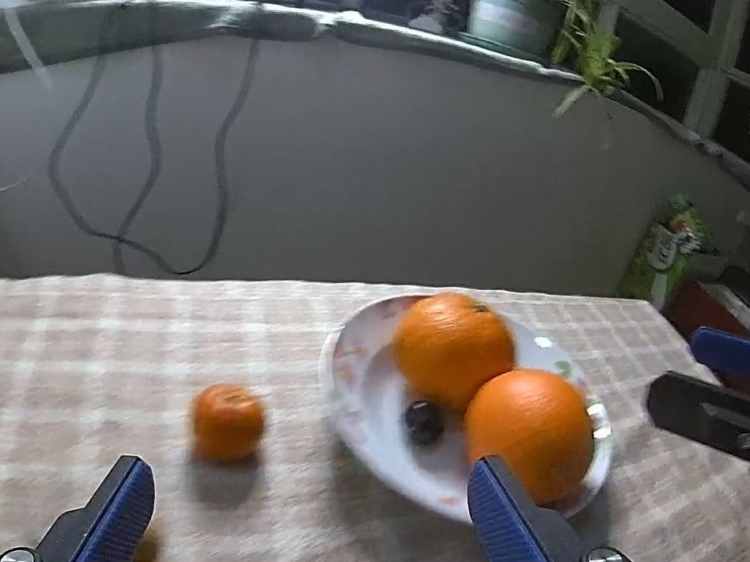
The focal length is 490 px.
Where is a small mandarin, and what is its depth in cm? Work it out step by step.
Location: (228, 421)
Opposite edges: (227, 382), (227, 462)
Size in the image = 462 - 382 = 80 px
Actual size ~ 3.9 cm
Distance from the camera = focal length * actual size / size in the image = 490 * 3.9 / 80 = 23.9 cm
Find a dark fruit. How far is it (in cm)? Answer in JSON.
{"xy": [424, 421], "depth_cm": 25.2}
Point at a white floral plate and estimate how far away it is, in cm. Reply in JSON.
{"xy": [369, 431], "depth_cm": 24.4}
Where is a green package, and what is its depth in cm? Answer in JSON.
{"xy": [669, 250], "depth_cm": 74.6}
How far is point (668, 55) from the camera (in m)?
1.288
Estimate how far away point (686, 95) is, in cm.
141.2
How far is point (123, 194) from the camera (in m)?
0.552
